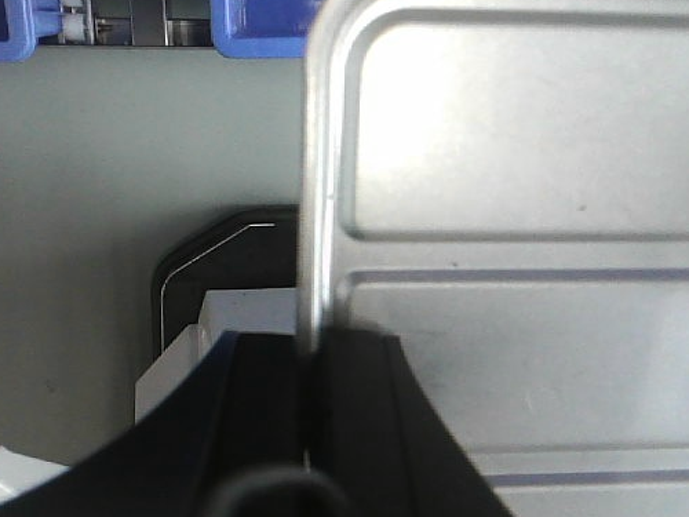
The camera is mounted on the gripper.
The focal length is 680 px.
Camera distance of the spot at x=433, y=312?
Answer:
roughly 14.7 cm
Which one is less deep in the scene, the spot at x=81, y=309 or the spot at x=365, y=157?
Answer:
the spot at x=365, y=157
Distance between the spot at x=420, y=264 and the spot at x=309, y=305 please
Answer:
roughly 2.9 cm
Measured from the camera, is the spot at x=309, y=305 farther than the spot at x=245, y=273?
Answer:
no
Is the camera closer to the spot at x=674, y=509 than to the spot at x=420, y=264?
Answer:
no
